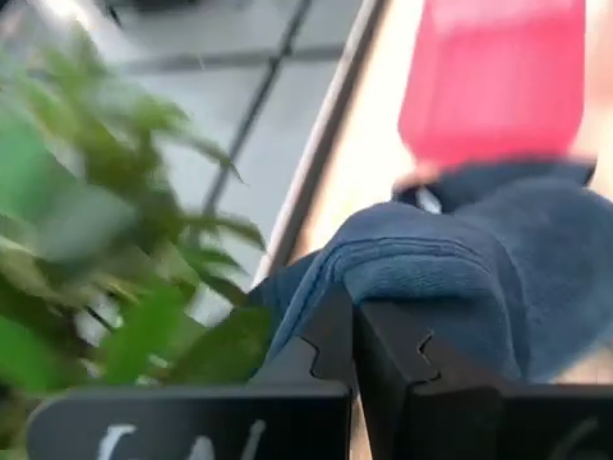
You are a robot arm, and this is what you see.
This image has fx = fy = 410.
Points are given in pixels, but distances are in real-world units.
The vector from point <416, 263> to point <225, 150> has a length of 2.0 metres.
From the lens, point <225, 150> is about 2.1 metres away.
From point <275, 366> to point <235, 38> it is 2.7 metres.
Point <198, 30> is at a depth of 2.7 metres.
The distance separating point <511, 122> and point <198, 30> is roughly 2.7 metres.
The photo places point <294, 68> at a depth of 2.1 metres.
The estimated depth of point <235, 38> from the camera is 2.5 metres.
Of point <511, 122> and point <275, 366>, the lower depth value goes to point <275, 366>.
